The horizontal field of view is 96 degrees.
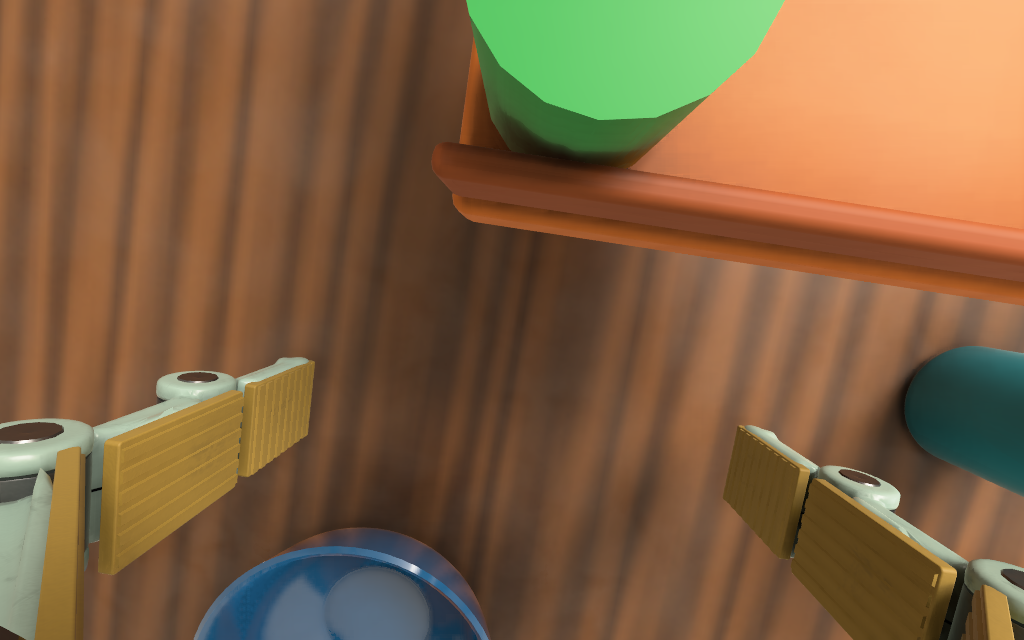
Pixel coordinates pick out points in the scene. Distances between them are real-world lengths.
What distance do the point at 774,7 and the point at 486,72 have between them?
3.2 cm

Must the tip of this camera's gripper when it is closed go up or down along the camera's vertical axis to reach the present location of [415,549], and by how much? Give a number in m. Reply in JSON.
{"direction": "down", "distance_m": 0.052}

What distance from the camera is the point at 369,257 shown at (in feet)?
0.720

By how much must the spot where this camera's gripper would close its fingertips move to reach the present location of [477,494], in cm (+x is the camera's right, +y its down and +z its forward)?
(-2.1, 4.1, 3.7)

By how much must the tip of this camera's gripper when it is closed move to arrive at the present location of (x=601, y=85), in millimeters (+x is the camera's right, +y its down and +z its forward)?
(6, -70, -147)

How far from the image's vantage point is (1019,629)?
0.302 feet

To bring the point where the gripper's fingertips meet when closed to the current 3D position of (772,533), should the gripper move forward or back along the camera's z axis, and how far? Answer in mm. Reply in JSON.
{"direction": "back", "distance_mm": 35}

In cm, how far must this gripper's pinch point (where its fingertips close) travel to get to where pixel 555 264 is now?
7.7

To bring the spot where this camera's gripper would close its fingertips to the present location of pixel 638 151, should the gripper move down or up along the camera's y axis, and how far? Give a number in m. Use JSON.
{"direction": "up", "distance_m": 0.070}

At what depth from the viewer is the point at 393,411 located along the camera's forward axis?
8.96 inches

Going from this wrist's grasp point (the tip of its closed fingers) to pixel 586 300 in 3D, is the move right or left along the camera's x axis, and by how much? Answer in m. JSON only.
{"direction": "right", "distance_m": 0.032}

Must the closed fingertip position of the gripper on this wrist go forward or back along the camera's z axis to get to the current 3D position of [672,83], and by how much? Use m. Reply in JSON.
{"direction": "back", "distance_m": 0.147}

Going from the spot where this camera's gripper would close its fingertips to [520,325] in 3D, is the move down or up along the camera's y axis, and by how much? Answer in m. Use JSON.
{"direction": "up", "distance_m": 0.043}

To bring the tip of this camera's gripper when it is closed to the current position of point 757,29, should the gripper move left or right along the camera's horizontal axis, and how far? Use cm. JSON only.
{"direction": "right", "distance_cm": 2.1}

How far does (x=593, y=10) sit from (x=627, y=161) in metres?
0.029

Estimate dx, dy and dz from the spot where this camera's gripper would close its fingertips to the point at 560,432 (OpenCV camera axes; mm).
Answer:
(20, 9, 32)

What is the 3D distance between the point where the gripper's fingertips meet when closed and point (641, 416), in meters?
0.067

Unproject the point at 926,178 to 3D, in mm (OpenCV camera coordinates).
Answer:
(72, -25, 81)

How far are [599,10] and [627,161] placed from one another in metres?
0.028

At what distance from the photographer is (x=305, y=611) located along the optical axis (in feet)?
0.751
